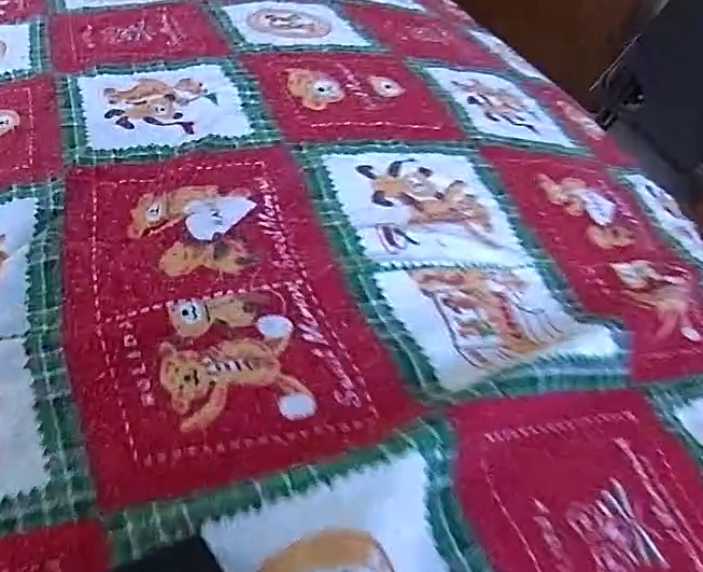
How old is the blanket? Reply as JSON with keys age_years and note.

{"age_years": null, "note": "can't tell the blanket's age from a photo"}

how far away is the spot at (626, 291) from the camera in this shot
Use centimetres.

27.8

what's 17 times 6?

102

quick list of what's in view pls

patchwork blanket, dark object top right, brown surface behind, black bit at bottom edge

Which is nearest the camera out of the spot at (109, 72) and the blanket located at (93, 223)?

blanket located at (93, 223)

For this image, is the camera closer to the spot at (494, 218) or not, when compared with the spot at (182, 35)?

yes

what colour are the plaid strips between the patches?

The plaid strips are green.

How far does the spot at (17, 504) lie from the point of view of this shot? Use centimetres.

15.2

